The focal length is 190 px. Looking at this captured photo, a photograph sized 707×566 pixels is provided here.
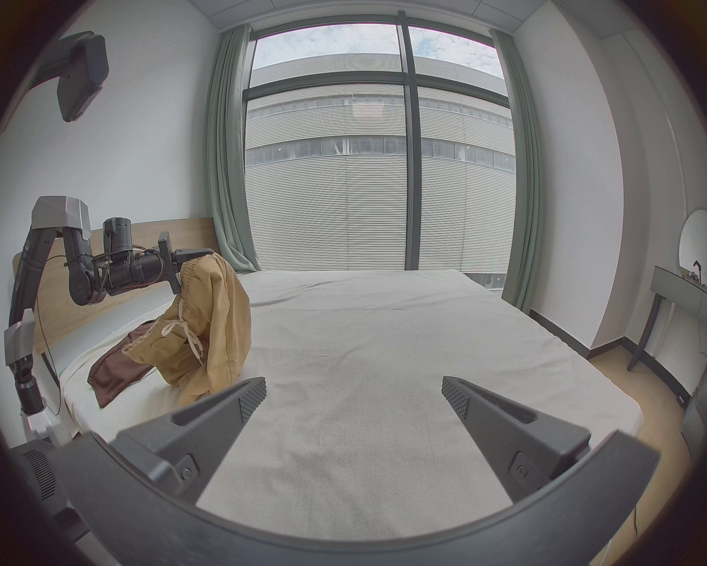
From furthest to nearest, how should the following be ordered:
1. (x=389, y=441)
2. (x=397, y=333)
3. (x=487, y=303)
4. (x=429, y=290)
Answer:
(x=429, y=290) → (x=487, y=303) → (x=397, y=333) → (x=389, y=441)

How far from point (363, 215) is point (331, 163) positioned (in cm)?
49.1

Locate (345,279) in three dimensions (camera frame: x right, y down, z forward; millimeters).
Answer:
(-51, -29, 1245)

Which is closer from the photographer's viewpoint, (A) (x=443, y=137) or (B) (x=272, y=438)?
(B) (x=272, y=438)

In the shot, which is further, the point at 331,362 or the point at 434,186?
the point at 434,186

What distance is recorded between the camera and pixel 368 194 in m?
1.430

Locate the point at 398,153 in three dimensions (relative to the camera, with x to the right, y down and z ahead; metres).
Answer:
(0.366, -1.046, 1.339)

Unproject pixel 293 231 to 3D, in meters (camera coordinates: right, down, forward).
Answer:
(-0.486, -0.423, 1.487)

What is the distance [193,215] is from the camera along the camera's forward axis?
114.8 centimetres

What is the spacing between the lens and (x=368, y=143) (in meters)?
1.310

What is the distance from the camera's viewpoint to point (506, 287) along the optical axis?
4.573 ft

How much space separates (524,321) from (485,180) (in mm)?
1239

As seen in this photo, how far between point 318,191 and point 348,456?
1.562m

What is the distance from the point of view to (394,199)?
144.9cm

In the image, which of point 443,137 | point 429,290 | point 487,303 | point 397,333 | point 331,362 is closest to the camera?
point 331,362

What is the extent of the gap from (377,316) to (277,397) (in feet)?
1.566

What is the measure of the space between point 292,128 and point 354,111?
0.529m

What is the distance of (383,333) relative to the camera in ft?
2.071

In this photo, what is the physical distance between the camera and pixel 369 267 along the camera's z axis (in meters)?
1.592

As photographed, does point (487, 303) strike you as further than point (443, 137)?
No

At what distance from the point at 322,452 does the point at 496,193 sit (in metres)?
1.938

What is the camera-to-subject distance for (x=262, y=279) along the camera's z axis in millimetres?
1268

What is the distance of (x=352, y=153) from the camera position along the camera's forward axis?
1.331 m
